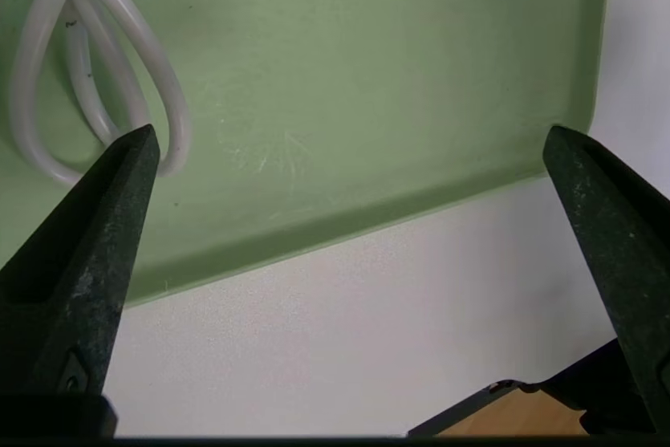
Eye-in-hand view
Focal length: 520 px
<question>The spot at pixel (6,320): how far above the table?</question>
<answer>0.105 metres</answer>
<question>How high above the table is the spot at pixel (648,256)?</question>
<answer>0.142 metres</answer>
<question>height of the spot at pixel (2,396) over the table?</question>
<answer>0.117 metres</answer>
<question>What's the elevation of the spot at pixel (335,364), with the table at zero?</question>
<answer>0.000 metres</answer>
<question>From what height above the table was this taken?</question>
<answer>0.179 metres</answer>
